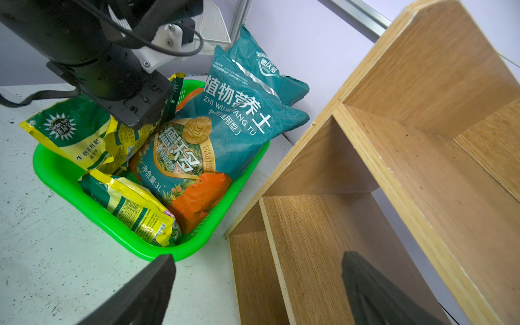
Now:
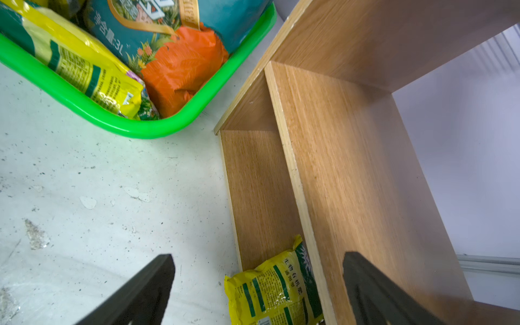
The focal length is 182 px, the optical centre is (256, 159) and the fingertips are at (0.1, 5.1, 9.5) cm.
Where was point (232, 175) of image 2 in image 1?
[240, 279]
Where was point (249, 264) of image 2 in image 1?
out of view
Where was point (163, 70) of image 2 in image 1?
[187, 200]
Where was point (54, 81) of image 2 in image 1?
[112, 222]
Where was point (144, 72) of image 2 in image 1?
[173, 202]
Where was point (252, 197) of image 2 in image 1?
[258, 303]
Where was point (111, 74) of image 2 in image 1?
[153, 212]
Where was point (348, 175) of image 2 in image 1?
[334, 286]
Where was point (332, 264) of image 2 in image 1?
out of view
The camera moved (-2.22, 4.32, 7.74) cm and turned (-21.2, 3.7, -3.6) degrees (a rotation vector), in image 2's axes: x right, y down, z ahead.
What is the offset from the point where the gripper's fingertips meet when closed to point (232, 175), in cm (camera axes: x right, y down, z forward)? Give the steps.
In image 1: (240, 279)
Lens distortion: small, but non-square pixels can throw off triangulation
Depth by eye ≈ 29.7 cm
Right of the camera ≈ -4.0 cm
Down from the camera ≈ 2.4 cm
From the fingertips = (right, down, depth) - fingertips = (-4.0, 2.4, 29.7) - (0.1, 5.1, 9.5) = (-4.1, -2.7, 20.2) cm
Between the fingers? no
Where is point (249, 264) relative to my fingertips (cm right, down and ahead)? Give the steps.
In image 1: out of view, so can't triangulate
Depth by eye ≈ 27.1 cm
Right of the camera ≈ -1.2 cm
Down from the camera ≈ 14.6 cm
From the fingertips = (right, down, depth) - fingertips = (-1.2, 14.6, 27.1) - (0.1, 5.1, 9.5) = (-1.3, 9.5, 17.6) cm
Between the fingers? no
